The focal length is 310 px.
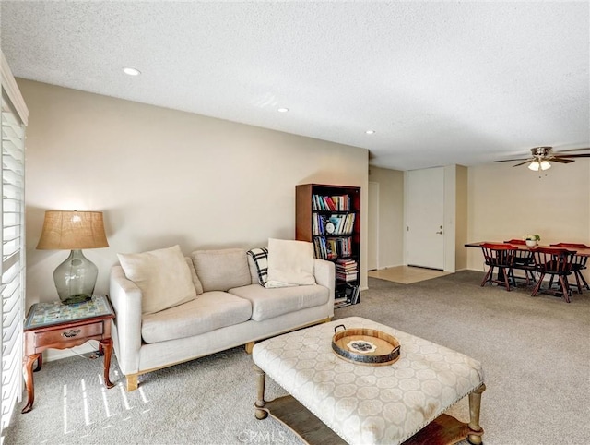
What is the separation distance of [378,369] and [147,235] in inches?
97.0

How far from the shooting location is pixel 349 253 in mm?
4469

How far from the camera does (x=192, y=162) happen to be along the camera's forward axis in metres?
3.34

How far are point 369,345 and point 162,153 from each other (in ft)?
8.57

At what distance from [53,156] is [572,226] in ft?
24.7

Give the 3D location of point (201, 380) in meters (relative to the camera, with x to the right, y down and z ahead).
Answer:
(-0.69, 1.16, 2.31)

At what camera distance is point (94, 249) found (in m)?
2.78

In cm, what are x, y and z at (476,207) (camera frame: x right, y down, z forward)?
(391, -33, 680)

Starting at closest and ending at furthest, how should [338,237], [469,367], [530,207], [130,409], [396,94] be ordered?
[469,367], [130,409], [396,94], [338,237], [530,207]

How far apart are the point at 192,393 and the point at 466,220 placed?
6.63 metres

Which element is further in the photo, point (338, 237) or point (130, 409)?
point (338, 237)

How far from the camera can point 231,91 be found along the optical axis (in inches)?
108

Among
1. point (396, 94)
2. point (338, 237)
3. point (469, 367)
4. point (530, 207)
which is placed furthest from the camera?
point (530, 207)

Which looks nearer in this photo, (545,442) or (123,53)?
(545,442)

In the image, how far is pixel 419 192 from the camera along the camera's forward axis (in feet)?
23.5

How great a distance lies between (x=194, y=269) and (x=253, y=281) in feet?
2.11

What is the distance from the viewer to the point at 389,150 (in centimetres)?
515

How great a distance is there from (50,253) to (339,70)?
2.74 m

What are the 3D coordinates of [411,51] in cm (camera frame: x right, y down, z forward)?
(75, -111, 204)

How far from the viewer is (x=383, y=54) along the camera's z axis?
81.7 inches

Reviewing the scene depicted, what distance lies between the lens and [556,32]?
182cm

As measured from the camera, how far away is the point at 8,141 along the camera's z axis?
188 cm

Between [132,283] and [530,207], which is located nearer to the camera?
[132,283]
